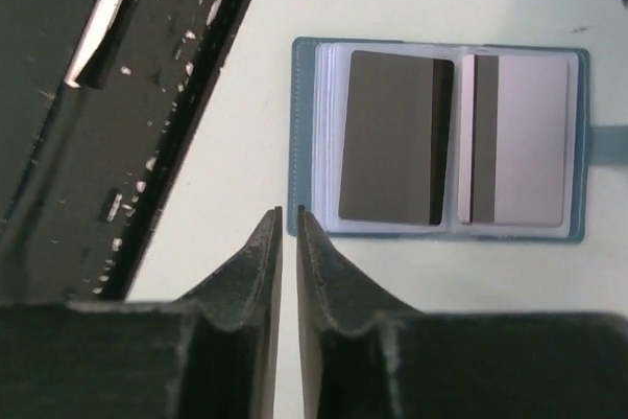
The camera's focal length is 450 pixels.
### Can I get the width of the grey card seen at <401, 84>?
Approximately 5.2 centimeters.

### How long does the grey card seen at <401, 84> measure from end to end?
Approximately 8.5 centimeters.

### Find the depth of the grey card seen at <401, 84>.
Around 22.9 centimeters.

